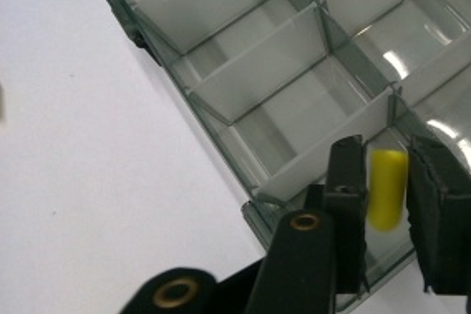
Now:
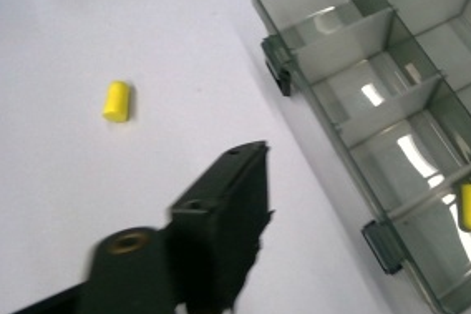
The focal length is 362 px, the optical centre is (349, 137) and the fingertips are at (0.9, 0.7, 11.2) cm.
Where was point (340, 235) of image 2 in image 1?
[238, 219]
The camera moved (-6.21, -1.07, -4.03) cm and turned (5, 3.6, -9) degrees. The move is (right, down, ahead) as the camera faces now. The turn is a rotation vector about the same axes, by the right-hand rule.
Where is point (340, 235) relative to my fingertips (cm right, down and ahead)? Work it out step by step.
Same point in image 1: (238, 219)
Lens distortion: small
With the camera's turn undone = (238, 219) rotated by (-5, -3.6, 9) degrees = (195, 234)
Disparity in x = 195 - 340 = -145 px
Pixels from centre = 195 - 349 = -154 px
Depth = (focal length * move right - pixels from centre * move ahead) / disparity = (362 * (-6.21) - (-154) * (-4.03)) / (-145) = (-2248.02 - 620.62) / (-145) = -2868.64 / (-145) = 19.8 cm
Right of the camera = (x - centre x) * depth / focal length = (340 - 349) * 19.8 / 362 = -0.5 cm
Down from the camera = (y - centre y) * depth / focal length = (235 - 137) * 19.8 / 362 = 5.4 cm
From the fingertips = (right, down, depth) - fingertips = (-0.5, 5.4, 19.8) - (0.9, 0.7, 11.2) = (-1.4, 4.7, 8.6) cm
Between the fingers? no
